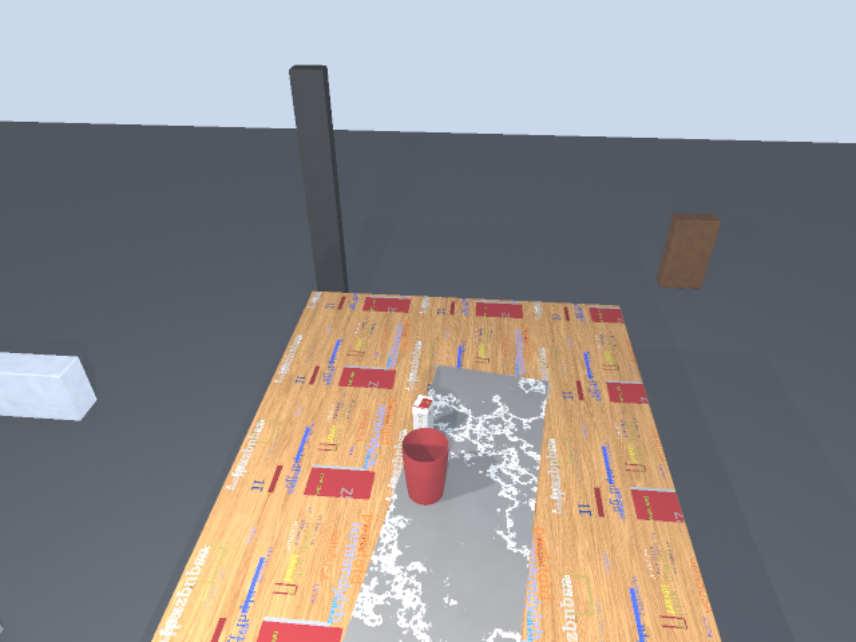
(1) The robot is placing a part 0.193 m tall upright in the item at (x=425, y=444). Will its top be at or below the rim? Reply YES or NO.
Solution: NO
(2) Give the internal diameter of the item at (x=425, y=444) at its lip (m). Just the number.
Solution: 0.075
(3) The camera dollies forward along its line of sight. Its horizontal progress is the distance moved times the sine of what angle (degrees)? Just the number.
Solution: 55
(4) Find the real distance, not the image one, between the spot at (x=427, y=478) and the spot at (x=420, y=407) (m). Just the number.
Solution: 0.151
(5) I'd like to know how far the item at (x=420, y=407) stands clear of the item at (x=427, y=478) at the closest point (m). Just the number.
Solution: 0.070
